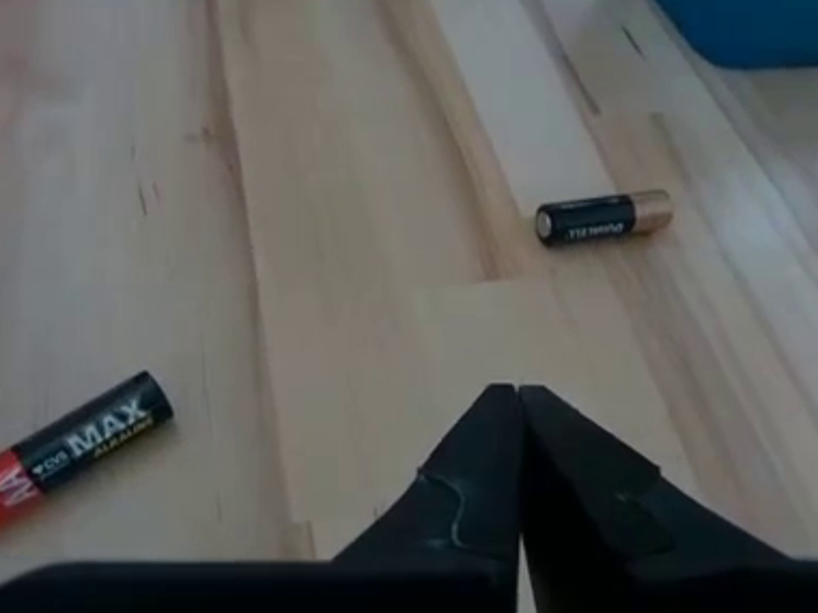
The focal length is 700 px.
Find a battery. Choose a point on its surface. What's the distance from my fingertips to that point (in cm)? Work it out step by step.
Where the fingertips would meet: at (516, 416), depth ~ 10.9 cm
Battery: at (3, 487), depth ~ 15.5 cm
Forward = object depth - fingertip depth = 15.5 - 10.9 = 4.6 cm
Right of the fingertips ~ -11.0 cm
Down from the fingertips ~ 2.4 cm
Straight-line distance = sqrt(forward**2 + right**2 + down**2) = sqrt(4.6**2 + (-11.0)**2 + 2.4**2) = 12.2 cm
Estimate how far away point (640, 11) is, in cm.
34.3
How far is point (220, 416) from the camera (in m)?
0.185
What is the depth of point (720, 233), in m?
0.260
